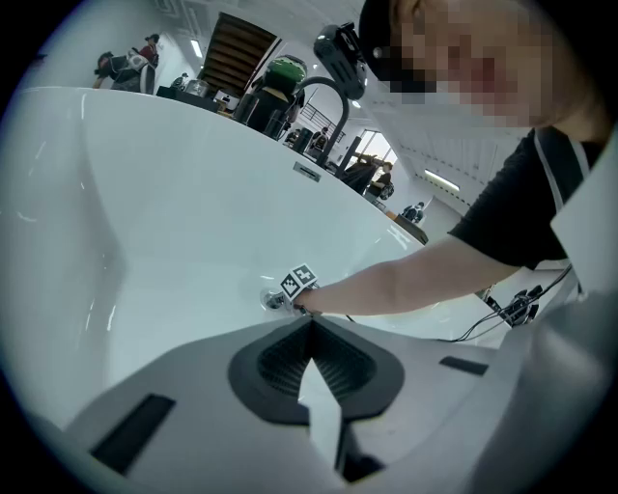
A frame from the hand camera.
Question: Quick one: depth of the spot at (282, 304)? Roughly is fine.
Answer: It's about 0.45 m away.

